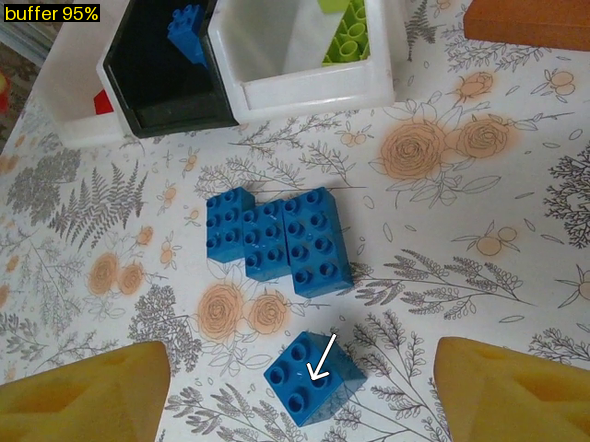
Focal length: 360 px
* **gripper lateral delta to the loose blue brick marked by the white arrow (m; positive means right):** 0.007
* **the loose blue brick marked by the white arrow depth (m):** 0.171
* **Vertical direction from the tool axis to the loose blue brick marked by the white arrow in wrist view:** down
